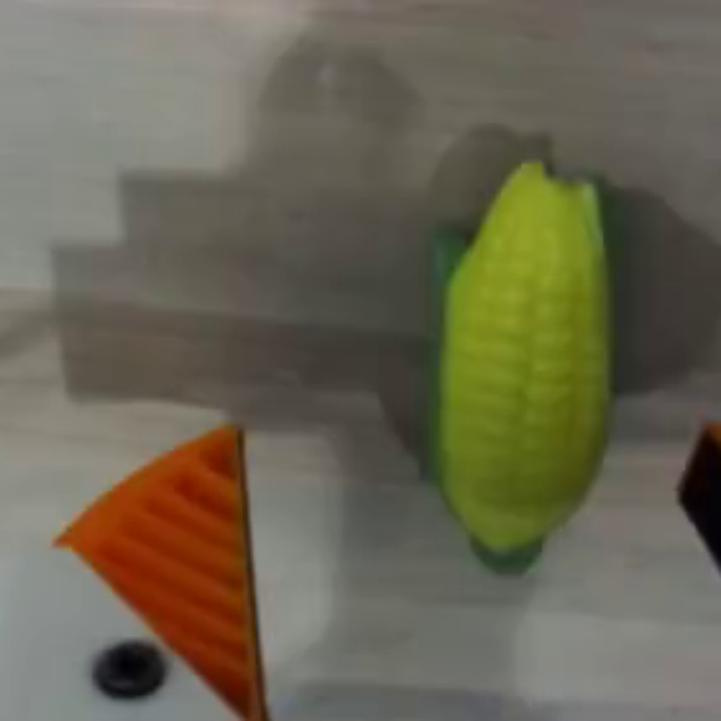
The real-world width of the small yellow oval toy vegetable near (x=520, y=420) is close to 1.2 in.
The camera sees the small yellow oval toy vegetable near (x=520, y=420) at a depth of 6.8 in.
